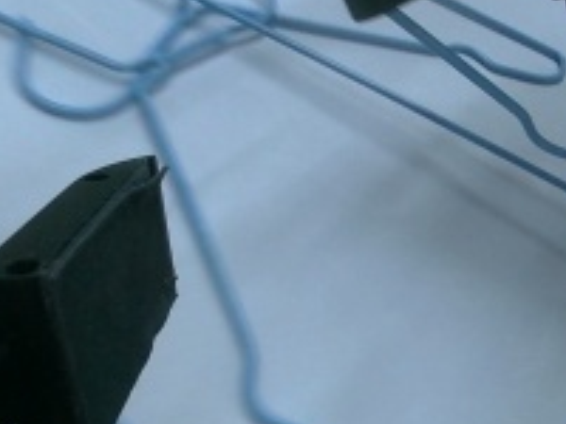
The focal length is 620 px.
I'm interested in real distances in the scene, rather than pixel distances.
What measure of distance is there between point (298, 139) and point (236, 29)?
72 millimetres

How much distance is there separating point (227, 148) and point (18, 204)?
8.6 cm

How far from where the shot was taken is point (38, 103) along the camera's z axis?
0.262 metres

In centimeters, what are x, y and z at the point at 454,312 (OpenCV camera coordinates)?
(7.3, 4.3, 25.2)

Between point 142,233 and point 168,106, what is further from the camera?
point 168,106

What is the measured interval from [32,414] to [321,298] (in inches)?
6.64

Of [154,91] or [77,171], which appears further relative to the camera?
[154,91]

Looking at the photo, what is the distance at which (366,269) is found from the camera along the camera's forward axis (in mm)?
254

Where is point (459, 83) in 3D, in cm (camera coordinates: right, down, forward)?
(9.9, -7.1, 33.8)

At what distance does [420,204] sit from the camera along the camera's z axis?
0.282 metres

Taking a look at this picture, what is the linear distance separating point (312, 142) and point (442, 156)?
6.7 centimetres

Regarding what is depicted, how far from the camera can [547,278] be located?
0.903 ft

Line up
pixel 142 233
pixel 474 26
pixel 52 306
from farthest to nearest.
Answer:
pixel 474 26 → pixel 142 233 → pixel 52 306

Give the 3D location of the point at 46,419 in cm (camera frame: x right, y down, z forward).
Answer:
(-3.0, 2.7, 8.0)

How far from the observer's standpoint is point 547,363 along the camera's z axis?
0.248 meters

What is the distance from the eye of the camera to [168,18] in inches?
12.21

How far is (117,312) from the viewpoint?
0.299 ft

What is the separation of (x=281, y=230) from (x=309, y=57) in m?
0.108

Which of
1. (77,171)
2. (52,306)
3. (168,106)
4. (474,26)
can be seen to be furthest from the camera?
(474,26)

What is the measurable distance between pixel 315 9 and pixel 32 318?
0.974ft

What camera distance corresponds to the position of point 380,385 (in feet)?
0.741

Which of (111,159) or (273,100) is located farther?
(273,100)

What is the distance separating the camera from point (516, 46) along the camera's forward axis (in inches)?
14.57
